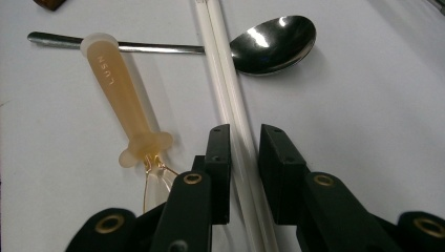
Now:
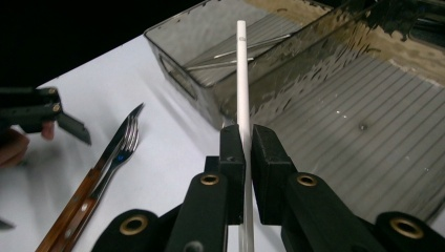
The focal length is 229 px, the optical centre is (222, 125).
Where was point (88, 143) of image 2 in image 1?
out of view
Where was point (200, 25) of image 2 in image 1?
out of view
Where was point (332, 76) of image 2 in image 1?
out of view
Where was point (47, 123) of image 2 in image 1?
out of view
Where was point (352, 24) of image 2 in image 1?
out of view
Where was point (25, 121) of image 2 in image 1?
out of view
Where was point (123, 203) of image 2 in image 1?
out of view
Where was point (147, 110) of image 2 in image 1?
out of view
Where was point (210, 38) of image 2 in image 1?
out of view
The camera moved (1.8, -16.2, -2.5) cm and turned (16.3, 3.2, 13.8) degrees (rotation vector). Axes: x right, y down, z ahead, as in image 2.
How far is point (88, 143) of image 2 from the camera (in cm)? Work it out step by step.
In image 1: out of view, so can't triangulate
Depth ≈ 25.1 cm
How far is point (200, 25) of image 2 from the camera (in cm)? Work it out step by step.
In image 1: out of view, so can't triangulate
Depth ≈ 34.6 cm
